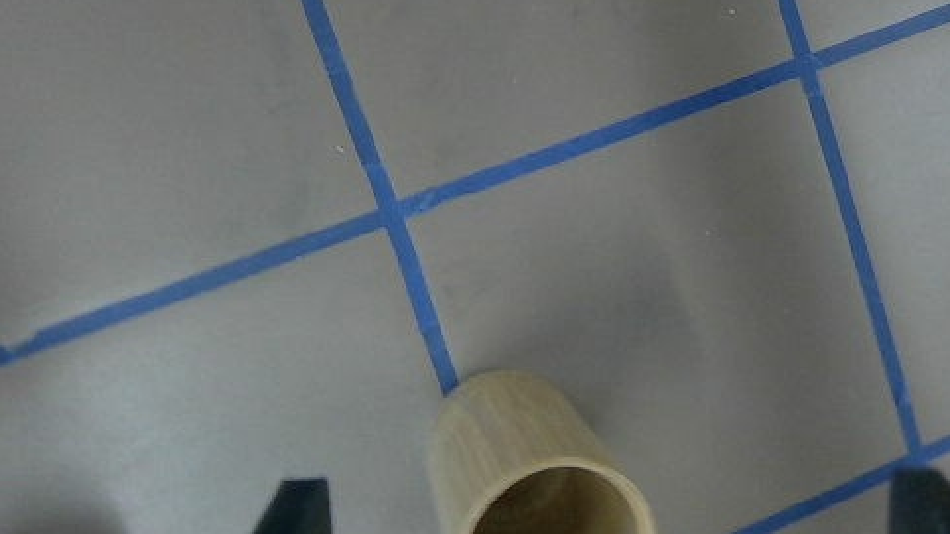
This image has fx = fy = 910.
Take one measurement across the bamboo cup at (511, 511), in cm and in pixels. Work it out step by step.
Actual size ≈ 8.0 cm
Edges: (441, 526), (634, 485)
Size in pixels = sqrt((634 - 441)^2 + (526 - 485)^2) = 197 px
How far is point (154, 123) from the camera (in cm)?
43.6
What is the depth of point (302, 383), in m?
0.46
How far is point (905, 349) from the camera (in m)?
0.52
